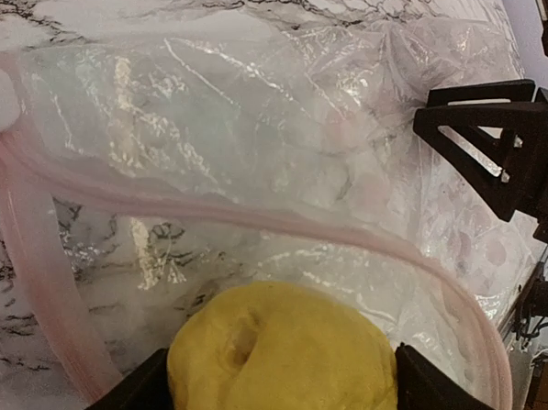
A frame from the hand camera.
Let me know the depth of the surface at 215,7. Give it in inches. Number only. 4.5
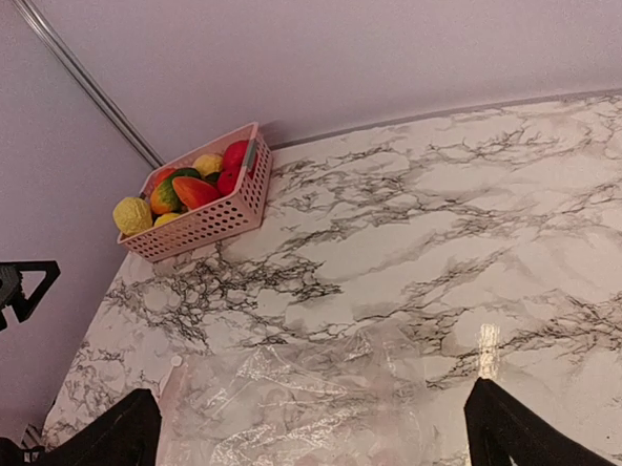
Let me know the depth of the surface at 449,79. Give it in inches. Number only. 20.8
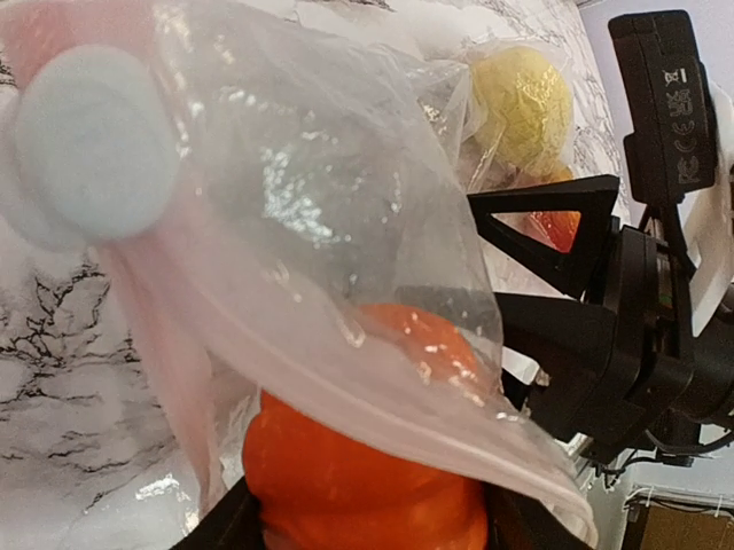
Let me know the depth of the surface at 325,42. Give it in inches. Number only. 6.7
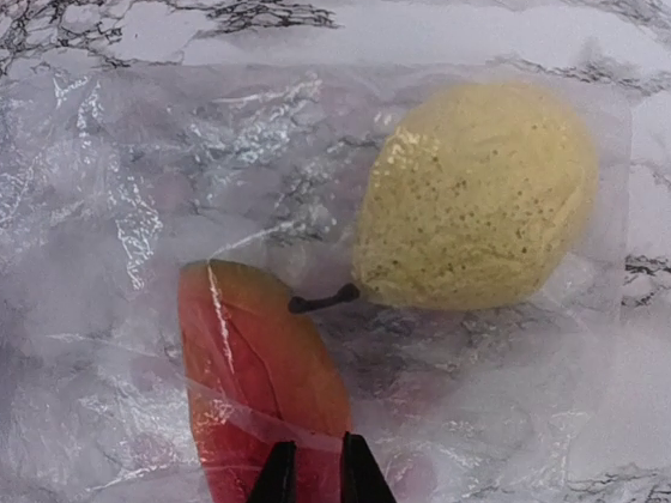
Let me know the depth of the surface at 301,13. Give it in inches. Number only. 7.1
